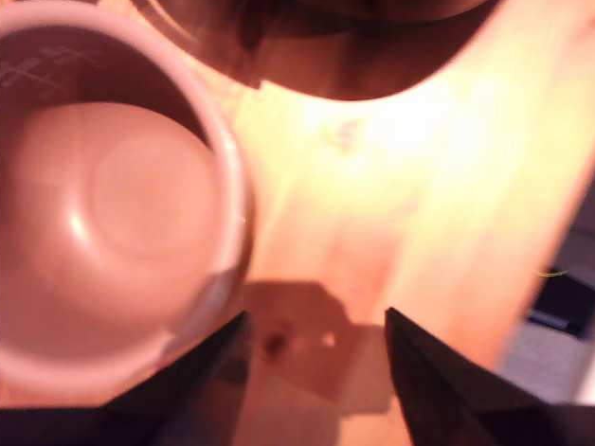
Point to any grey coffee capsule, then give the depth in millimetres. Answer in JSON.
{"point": null, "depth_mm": null}
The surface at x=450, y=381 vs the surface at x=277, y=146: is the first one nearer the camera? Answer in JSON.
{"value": true}
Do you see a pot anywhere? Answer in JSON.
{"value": true}
